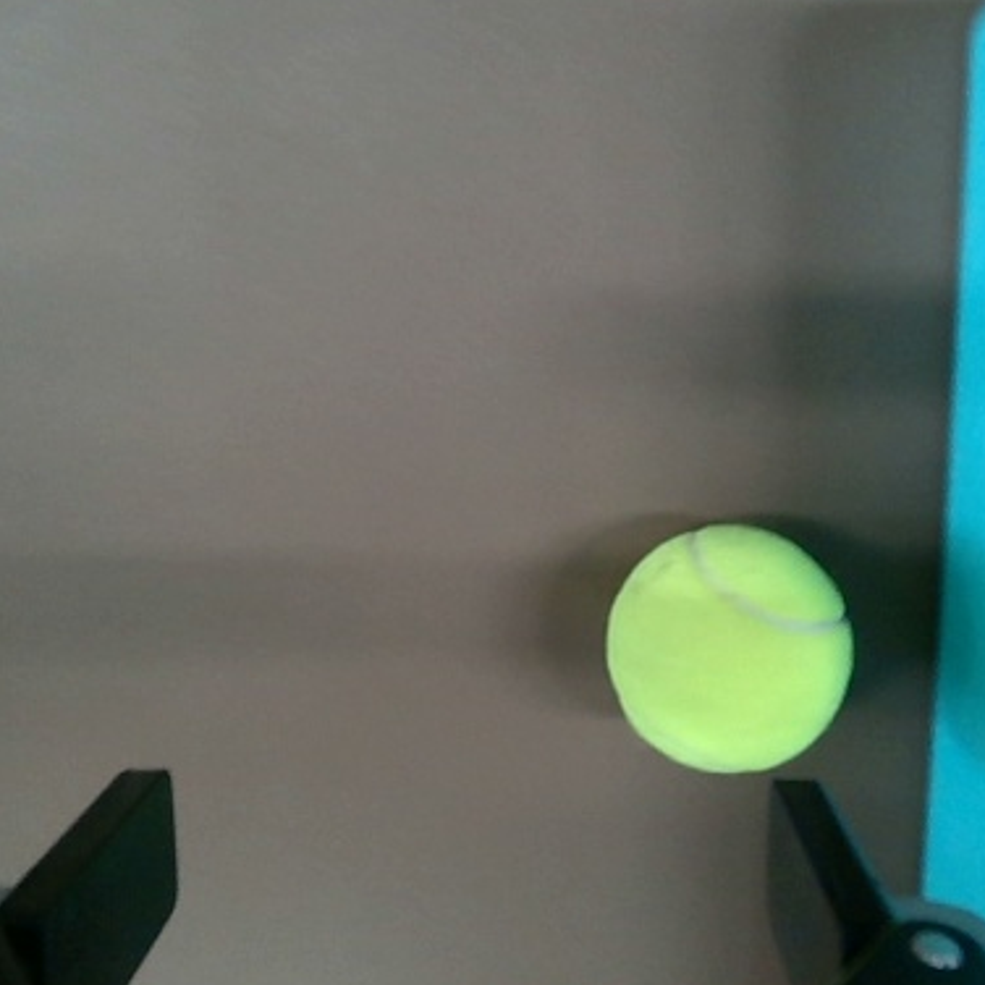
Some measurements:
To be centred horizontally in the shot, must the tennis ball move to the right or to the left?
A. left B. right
A. left
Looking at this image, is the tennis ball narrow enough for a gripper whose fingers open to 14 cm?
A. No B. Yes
B. Yes
